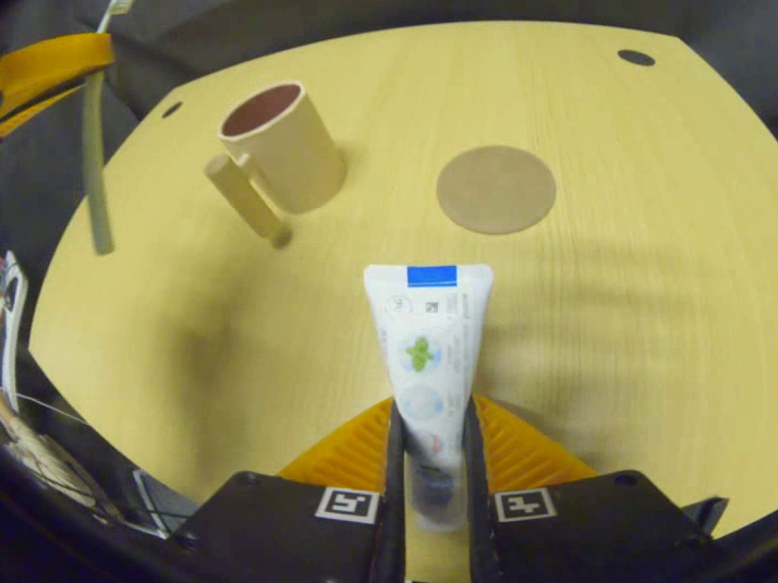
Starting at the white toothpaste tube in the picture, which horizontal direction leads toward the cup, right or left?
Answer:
left
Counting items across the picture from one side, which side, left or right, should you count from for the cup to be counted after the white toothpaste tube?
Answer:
right
